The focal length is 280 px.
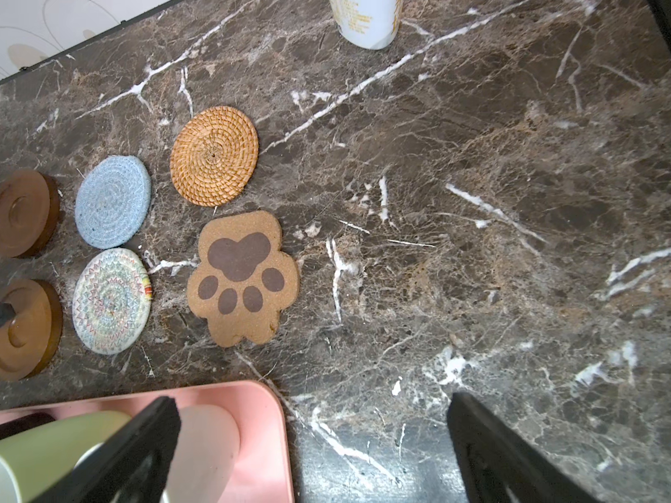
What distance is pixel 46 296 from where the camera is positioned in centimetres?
30.2

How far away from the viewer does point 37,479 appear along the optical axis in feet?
0.58

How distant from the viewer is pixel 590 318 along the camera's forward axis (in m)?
0.23

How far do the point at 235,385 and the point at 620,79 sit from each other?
1.316 ft

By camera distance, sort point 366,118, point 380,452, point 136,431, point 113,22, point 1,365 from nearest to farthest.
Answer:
1. point 136,431
2. point 380,452
3. point 366,118
4. point 1,365
5. point 113,22

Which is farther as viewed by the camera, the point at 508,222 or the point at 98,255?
the point at 98,255

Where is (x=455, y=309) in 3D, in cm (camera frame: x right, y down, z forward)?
(9.7, 4.4, 24.0)

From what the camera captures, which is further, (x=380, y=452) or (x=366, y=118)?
(x=366, y=118)

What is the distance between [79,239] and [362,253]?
0.34 meters

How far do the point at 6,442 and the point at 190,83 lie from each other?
0.35m

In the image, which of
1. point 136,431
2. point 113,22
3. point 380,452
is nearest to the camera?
point 136,431

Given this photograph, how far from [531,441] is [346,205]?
0.22 m

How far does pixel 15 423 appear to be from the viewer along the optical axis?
0.861 ft

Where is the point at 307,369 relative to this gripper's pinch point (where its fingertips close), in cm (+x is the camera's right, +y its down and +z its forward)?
(-1.9, 4.9, 15.8)

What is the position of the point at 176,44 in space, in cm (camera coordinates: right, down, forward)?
(-19.8, -23.9, 33.3)

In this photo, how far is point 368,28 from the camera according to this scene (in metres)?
0.26

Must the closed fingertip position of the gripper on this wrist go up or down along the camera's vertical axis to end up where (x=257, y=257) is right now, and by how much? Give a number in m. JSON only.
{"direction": "up", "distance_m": 0.044}

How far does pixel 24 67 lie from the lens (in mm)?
402

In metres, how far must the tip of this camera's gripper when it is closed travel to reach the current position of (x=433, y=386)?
0.17

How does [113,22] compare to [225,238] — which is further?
[113,22]

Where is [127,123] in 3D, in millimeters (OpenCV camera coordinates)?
(-260, -149, 329)

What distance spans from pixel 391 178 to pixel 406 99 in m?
0.07

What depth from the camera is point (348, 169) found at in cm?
27.1

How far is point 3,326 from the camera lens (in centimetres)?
30.7

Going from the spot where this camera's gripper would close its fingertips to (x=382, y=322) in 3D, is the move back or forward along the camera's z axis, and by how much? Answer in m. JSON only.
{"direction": "forward", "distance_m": 0.153}

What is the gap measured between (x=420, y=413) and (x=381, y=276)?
10.7 centimetres

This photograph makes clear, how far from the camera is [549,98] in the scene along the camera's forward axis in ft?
0.82
